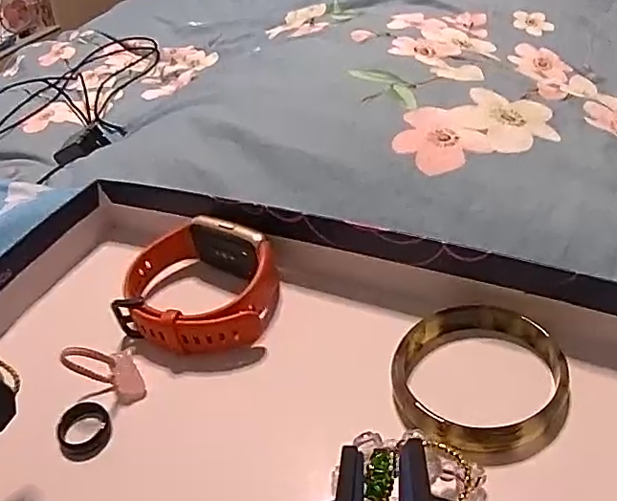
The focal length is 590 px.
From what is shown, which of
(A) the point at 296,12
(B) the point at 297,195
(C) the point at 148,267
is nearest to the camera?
(C) the point at 148,267

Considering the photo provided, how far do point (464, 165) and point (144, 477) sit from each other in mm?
329

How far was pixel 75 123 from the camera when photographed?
748mm

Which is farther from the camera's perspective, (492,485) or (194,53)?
(194,53)

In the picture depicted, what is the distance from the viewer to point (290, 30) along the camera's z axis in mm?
760

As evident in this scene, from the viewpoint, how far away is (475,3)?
76.4 centimetres

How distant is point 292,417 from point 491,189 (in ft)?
0.886

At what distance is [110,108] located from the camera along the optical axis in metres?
0.776

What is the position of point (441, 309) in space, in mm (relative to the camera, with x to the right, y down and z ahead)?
(49, 21, 213)

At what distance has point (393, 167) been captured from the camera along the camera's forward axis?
0.436 metres

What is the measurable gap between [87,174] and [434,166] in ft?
1.045

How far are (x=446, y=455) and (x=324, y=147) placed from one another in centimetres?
33.2

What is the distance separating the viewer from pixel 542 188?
1.313 ft

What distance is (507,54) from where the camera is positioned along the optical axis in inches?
25.55

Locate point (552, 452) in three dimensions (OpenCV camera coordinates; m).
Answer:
(0.077, 0.063, 0.167)

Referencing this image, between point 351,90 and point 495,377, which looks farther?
point 351,90

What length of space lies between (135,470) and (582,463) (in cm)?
14.9

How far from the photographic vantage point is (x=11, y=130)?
0.750m

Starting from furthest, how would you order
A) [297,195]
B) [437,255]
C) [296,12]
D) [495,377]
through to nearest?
[296,12]
[297,195]
[437,255]
[495,377]

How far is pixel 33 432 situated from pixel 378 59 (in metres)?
0.472

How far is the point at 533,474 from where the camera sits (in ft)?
0.532

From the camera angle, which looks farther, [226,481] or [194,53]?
[194,53]

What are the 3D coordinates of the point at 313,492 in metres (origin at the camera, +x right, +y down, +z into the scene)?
(0.000, 0.074, 0.171)
